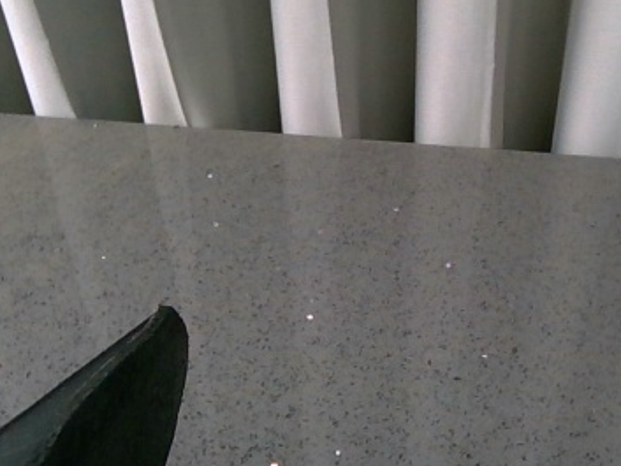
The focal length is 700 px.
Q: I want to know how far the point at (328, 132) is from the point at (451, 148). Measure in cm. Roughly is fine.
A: Roughly 12 centimeters.
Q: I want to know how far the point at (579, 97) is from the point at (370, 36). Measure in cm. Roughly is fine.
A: Roughly 20 centimeters.
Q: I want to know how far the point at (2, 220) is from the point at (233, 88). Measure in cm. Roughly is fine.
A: Roughly 24 centimeters.
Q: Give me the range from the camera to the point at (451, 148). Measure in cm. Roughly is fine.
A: Roughly 65 centimeters.
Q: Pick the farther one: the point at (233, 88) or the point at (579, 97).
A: The point at (233, 88).
